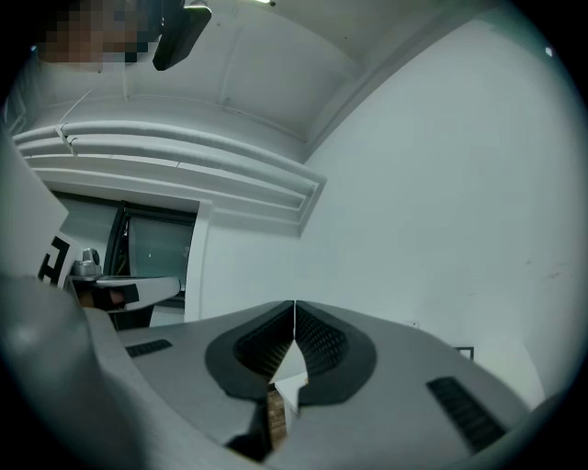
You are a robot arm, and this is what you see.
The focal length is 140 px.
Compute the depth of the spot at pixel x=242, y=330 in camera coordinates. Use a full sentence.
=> Seen from the camera, the spot at pixel x=242, y=330 lies at a depth of 6.2 cm.
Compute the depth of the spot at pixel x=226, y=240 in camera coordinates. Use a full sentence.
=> Seen from the camera, the spot at pixel x=226, y=240 lies at a depth of 103.2 cm.
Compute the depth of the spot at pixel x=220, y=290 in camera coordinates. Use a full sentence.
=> Seen from the camera, the spot at pixel x=220, y=290 lies at a depth of 90.3 cm.
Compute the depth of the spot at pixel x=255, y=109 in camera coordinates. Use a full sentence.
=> Seen from the camera, the spot at pixel x=255, y=109 lies at a depth of 138.4 cm.
